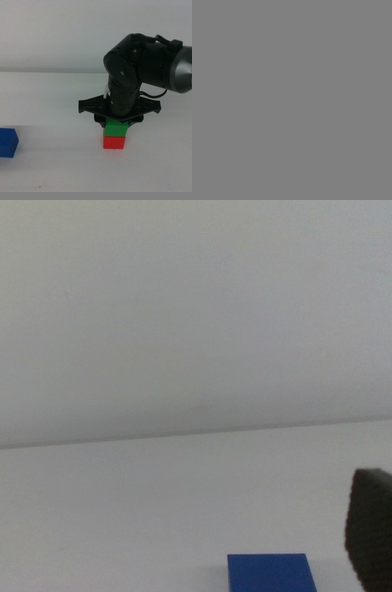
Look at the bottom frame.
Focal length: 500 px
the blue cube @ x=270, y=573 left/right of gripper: right
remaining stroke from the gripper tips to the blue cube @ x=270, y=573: 0.154 m
